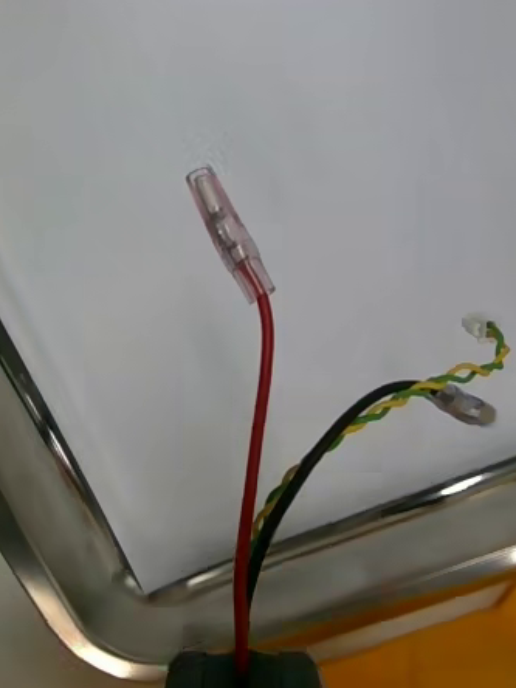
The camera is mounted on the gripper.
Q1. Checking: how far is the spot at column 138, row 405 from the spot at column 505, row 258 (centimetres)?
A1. Looks like 12.6 cm.

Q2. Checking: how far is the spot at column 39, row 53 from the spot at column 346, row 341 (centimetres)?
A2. Looks like 12.4 cm.

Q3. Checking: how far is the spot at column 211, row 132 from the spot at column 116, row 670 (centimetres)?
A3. Looks like 17.5 cm.

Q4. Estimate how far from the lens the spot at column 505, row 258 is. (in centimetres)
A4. The camera is 19.2 cm from the spot at column 505, row 258.

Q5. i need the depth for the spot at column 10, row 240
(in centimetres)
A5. 19.0 cm or so.

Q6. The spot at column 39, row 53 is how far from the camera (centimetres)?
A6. Looks like 17.6 cm.

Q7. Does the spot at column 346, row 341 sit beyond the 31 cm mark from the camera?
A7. no

